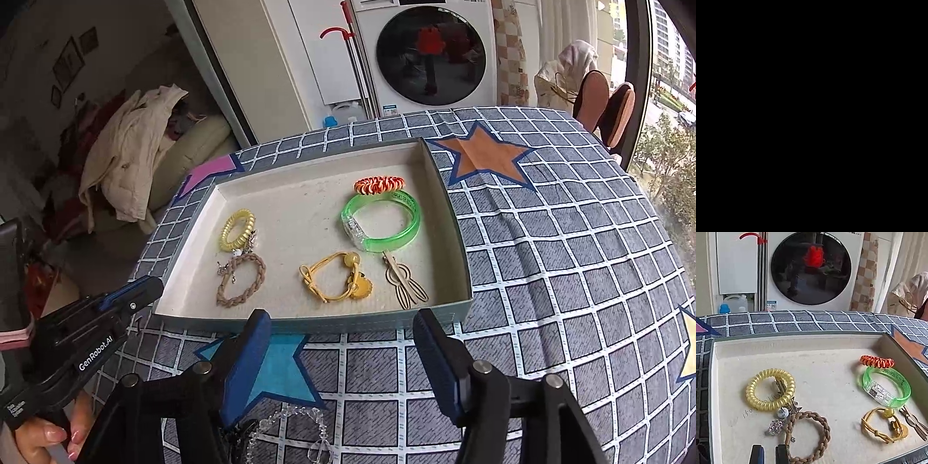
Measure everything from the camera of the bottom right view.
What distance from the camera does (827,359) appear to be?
318mm

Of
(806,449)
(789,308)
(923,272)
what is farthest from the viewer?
(789,308)

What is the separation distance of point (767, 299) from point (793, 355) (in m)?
1.033

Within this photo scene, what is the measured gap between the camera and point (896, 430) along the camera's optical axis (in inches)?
8.77

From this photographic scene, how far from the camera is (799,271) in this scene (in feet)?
3.988

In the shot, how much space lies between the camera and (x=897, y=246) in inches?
56.57

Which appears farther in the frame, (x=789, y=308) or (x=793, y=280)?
(x=789, y=308)

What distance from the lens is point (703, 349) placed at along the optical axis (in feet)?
0.983

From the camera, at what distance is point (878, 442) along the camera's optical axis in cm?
21.0

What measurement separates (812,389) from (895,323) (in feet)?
1.127

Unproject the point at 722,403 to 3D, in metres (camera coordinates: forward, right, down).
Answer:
(0.216, -0.102, 0.062)

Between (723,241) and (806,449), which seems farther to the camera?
(723,241)

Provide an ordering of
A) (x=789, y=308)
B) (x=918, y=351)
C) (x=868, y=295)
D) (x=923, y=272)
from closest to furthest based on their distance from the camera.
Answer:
(x=918, y=351) < (x=923, y=272) < (x=789, y=308) < (x=868, y=295)

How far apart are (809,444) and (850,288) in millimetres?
1320

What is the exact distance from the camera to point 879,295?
1.560 metres

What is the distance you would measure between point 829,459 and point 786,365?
5.72 inches

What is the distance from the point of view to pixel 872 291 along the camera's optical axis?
1473mm

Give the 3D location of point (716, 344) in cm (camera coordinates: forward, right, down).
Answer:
(26.9, -13.0, -0.9)

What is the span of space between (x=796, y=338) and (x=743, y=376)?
0.323 ft

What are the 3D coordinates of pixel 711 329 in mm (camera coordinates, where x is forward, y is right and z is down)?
(348, -177, -39)

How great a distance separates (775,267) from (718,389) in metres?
1.071

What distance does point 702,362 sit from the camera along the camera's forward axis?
273 mm

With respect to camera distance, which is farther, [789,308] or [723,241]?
[789,308]
